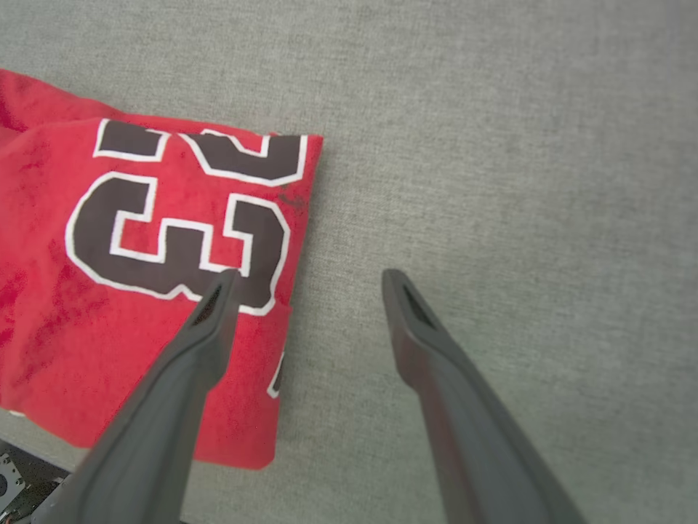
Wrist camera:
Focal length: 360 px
How far does the black number at pixel (254, 156) lie from the point of view of this shot? 132 millimetres
How far does the point at (420, 450) lie from the point of view of this shot? 150 millimetres
How far does the point at (504, 124) lie from the point of view of this shot? 159 millimetres
How far does the point at (90, 124) lie from the point of view of this shot? 127 millimetres
How far does the point at (328, 209) lie from the point of view of this shot? 158 millimetres
How far does the point at (696, 426) lie from the point of view of this shot? 145 millimetres
what is distance of the point at (378, 139) to the camera 161 millimetres
Report the depth value at the point at (438, 148). 159 millimetres
